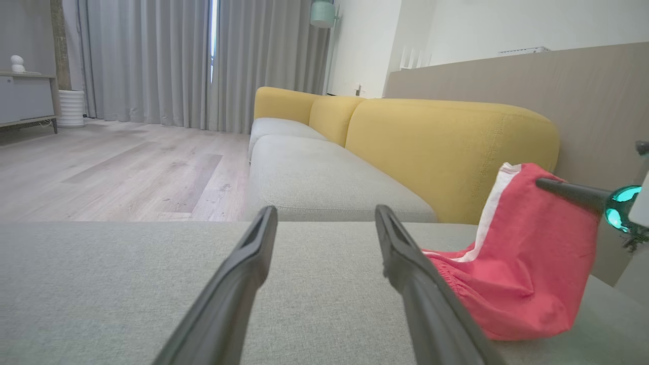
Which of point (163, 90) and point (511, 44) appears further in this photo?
point (163, 90)

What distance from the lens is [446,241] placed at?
467mm

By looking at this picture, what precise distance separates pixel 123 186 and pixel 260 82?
2.53m

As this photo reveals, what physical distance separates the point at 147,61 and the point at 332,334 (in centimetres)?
390.8

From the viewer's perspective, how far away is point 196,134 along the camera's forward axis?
9.825 ft

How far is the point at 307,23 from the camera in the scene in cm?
328.0

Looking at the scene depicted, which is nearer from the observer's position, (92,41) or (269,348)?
(269,348)

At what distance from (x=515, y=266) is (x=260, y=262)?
36.2 cm

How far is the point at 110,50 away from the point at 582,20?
4.19m

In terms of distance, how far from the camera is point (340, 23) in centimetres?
296.9

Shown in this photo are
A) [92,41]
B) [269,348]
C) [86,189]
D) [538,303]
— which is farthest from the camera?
[92,41]

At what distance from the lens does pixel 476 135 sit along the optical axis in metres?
0.72

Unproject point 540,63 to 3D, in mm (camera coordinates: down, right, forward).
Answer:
(-456, 757, 826)

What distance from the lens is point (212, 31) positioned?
9.999 feet

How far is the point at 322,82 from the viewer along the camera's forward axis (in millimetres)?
3601

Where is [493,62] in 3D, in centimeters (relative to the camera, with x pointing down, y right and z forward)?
(-55.1, 71.0, 101.1)

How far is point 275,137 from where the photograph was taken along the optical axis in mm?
1456

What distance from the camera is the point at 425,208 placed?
30.25 inches

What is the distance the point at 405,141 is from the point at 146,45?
3484 mm

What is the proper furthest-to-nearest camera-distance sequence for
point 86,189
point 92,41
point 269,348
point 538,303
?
point 92,41 > point 86,189 > point 538,303 > point 269,348

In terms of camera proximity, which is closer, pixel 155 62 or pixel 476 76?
pixel 476 76

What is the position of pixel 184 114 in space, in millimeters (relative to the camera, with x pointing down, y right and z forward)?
(-1052, -1868, 3272)

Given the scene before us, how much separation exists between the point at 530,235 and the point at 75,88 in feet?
13.62
